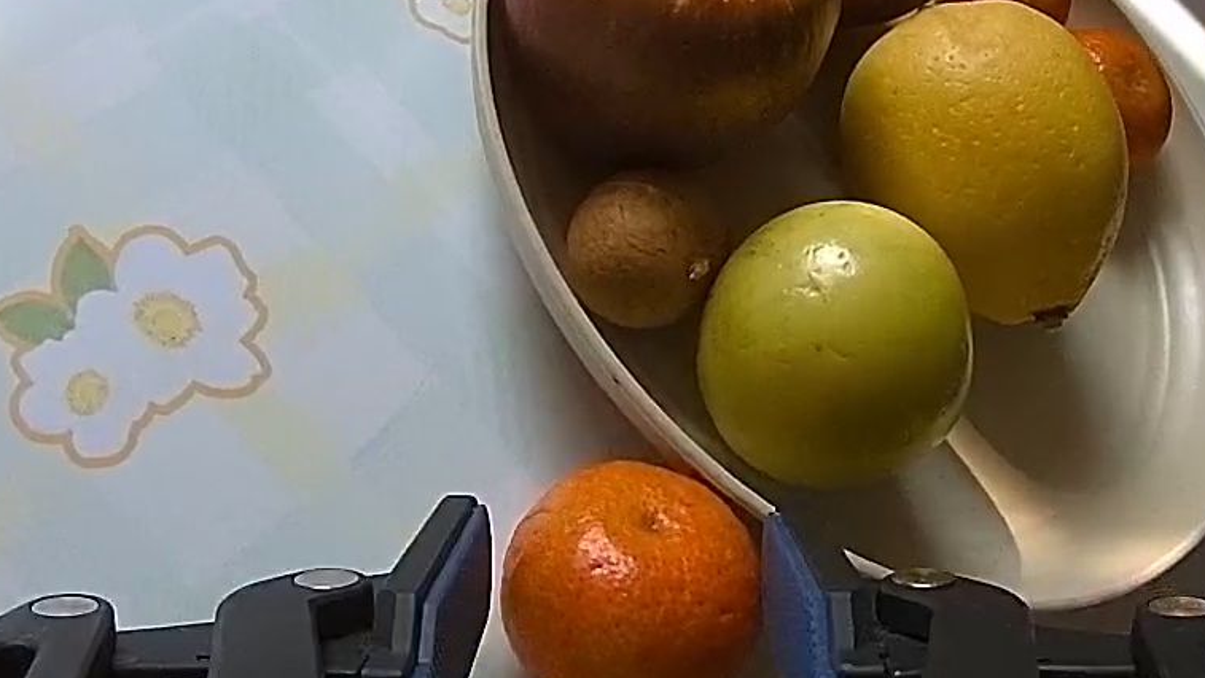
A grasp on the green fruit located at (x=831, y=357) requires a jaw opening of about 4.4 centimetres.
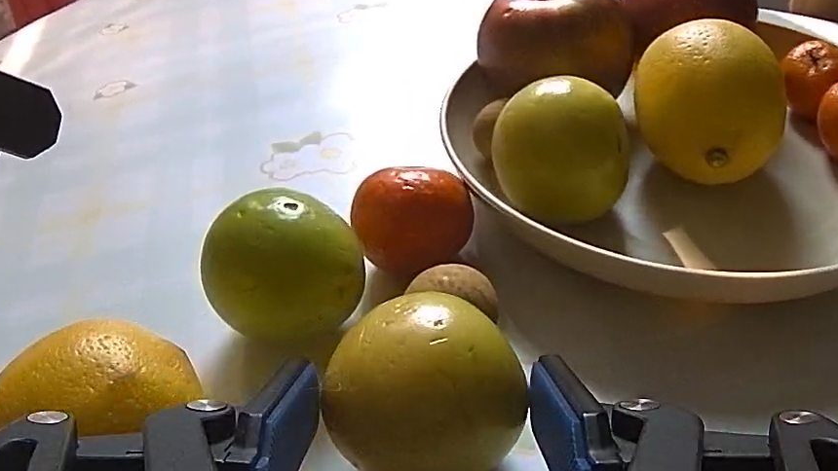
A grasp on the yellow-green fruit located at (x=421, y=388) requires a jaw opening of about 3.7 centimetres.
